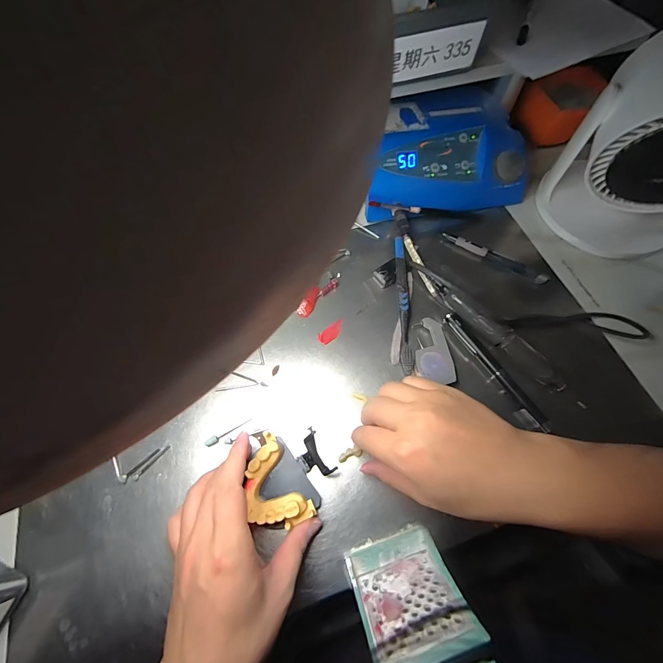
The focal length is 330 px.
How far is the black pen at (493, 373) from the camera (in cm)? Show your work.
Edge pixels: (444, 317), (548, 432)
Actual span across the view ~ 16.2 cm
Apparent span = sqrt((548 - 444)**2 + (432 - 317)**2) = 155 px
Depth = focal length * actual span / apparent span = 330 * 16.2 / 155 = 34.5 cm
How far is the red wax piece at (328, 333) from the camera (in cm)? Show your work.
Edge pixels: (318, 340), (342, 322)
Actual span across the view ~ 3.4 cm
Apparent span = sqrt((342 - 318)**2 + (340 - 322)**2) = 30 px
Depth = focal length * actual span / apparent span = 330 * 3.4 / 30 = 37.4 cm
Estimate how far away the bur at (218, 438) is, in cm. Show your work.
Edge pixels: (205, 445), (250, 420)
Actual span across the view ~ 5.1 cm
Apparent span = sqrt((250 - 205)**2 + (445 - 420)**2) = 51 px
Depth = focal length * actual span / apparent span = 330 * 5.1 / 51 = 33.0 cm
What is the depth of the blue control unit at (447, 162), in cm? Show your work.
Edge pixels: (378, 154), (528, 154)
Actual span across the view ~ 20.3 cm
Apparent span = 528 - 378 = 150 px
Depth = focal length * actual span / apparent span = 330 * 20.3 / 150 = 44.7 cm
